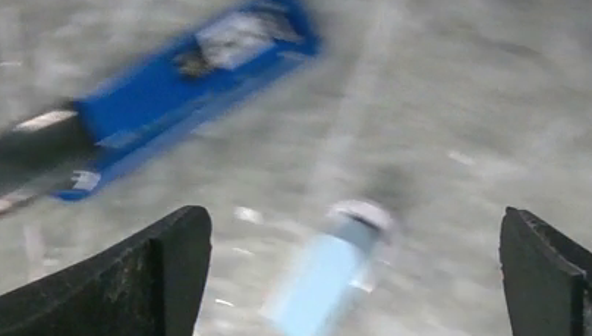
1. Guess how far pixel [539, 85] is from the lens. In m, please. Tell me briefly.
Pixel [539, 85] is at a depth of 0.235 m.
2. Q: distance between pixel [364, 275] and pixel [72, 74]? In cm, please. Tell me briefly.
From pixel [364, 275] to pixel [72, 74] it is 16.3 cm.
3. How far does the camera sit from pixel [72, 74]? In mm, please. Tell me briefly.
Pixel [72, 74] sits 308 mm from the camera.
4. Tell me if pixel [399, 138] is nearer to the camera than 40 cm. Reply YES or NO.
YES
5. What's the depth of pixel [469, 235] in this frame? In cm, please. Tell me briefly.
Relative to the camera, pixel [469, 235] sits at a depth of 25.7 cm.
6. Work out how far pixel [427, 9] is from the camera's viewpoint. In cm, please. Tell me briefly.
Pixel [427, 9] is at a depth of 24.5 cm.
